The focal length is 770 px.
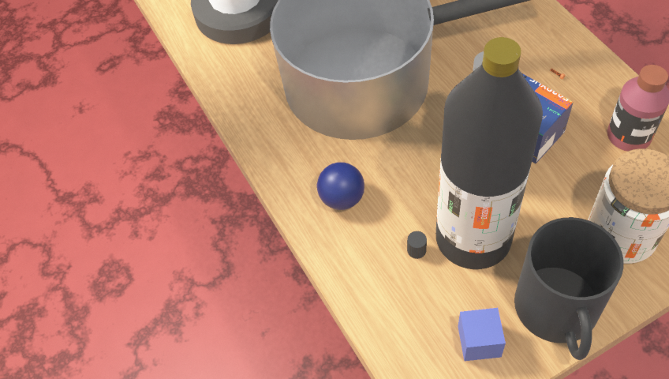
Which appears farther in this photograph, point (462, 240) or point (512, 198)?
point (462, 240)

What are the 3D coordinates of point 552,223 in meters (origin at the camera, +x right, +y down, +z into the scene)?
(0.219, 0.034, 0.769)

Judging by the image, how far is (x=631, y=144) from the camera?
0.925m

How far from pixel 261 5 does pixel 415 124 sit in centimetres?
28.5

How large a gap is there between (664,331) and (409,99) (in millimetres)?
959

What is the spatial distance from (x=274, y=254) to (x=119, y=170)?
47.6 cm

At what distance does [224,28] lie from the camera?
105.7 cm

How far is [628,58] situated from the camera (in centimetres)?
198.8

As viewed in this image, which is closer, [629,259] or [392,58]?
[629,259]

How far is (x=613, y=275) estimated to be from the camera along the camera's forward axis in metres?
0.764

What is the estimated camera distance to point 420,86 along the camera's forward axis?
95.5 cm

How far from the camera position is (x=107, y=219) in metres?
1.843

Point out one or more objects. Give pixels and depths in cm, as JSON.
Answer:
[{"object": "cap", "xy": [416, 245], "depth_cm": 85.9}, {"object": "mug", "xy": [569, 272], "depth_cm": 85.2}, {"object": "ball", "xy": [340, 185], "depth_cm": 87.9}, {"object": "bottle", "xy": [486, 158], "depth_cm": 68.5}]

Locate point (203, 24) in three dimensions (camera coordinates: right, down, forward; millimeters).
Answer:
(-182, -230, 1069)

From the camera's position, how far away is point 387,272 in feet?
2.866

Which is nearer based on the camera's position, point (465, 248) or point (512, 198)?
point (512, 198)

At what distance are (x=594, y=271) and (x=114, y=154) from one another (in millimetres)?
1418

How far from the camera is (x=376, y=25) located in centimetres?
106.6
